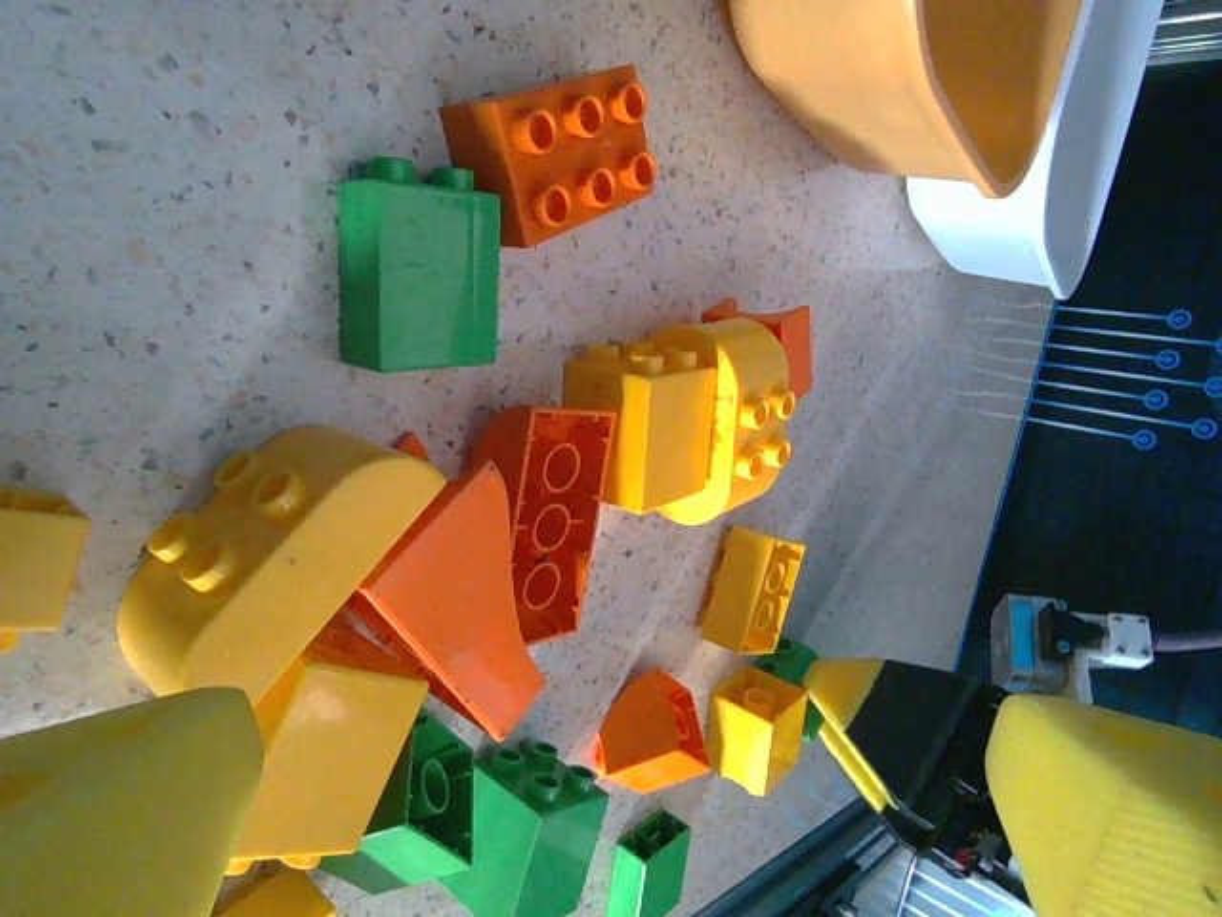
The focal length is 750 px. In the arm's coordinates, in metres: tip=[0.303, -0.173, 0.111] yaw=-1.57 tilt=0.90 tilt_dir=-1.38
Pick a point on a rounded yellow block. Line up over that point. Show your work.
Rounded yellow block: pixel (243, 577)
Going straight down, the gripper lands at: (330, 570)
Gap right in the picture ≈ -0.015 m
Gap up in the picture ≈ 0.004 m
Picture right, in the arm's axes = (cos(yaw), sin(yaw)) = (cos(-1.57), sin(-1.57)) = (0.001, -1.000)
Picture up, in the arm's axes = (-sin(yaw), cos(yaw)) = (1.000, 0.001)
Move = gap right × picture right + gap up × picture up = -0.015 × (0.001, -1.000) + 0.004 × (1.000, 0.001) = (0.004, 0.015) m
New position = tip + move = (0.303, -0.173) + (0.004, 0.015) = (0.307, -0.158) m
Distance to move = √(0.004² + 0.015²) = 0.016 m
Lined up to begin with (within 0.02 m)? 0.016 < 0.02, so yes
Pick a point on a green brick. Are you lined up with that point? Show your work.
Green brick: pixel (417, 243)
Going straight down, the gripper lands at: (330, 570)
Gap right in the picture ≈ 0.035 m
Gap up in the picture ≈ 0.056 m
Picture right, in the arm's axes = (cos(yaw), sin(yaw)) = (cos(-1.57), sin(-1.57)) = (0.001, -1.000)
Picture up, in the arm's axes = (-sin(yaw), cos(yaw)) = (1.000, 0.001)
Move = gap right × picture right + gap up × picture up = 0.035 × (0.001, -1.000) + 0.056 × (1.000, 0.001) = (0.056, -0.035) m
New position = tip + move = (0.303, -0.173) + (0.056, -0.035) = (0.359, -0.208) m
Distance to move = √(0.056² + (-0.035)²) = 0.066 m
Lined up (within 0.02 m)? 0.066 ≥ 0.02, so no
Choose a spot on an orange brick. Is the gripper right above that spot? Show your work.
Orange brick: pixel (562, 151)
Going straight down, the gripper lands at: (330, 570)
Gap right in the picture ≈ 0.073 m
Gap up in the picture ≈ 0.075 m
Picture right, in the arm's axes = (cos(yaw), sin(yaw)) = (cos(-1.57), sin(-1.57)) = (0.001, -1.000)
Picture up, in the arm's axes = (-sin(yaw), cos(yaw)) = (1.000, 0.001)
Move = gap right × picture right + gap up × picture up = 0.073 × (0.001, -1.000) + 0.075 × (1.000, 0.001) = (0.075, -0.073) m
New position = tip + move = (0.303, -0.173) + (0.075, -0.073) = (0.378, -0.246) m
Distance to move = √(0.075² + (-0.073)²) = 0.105 m
Lined up (within 0.02 m)? 0.105 ≥ 0.02, so no
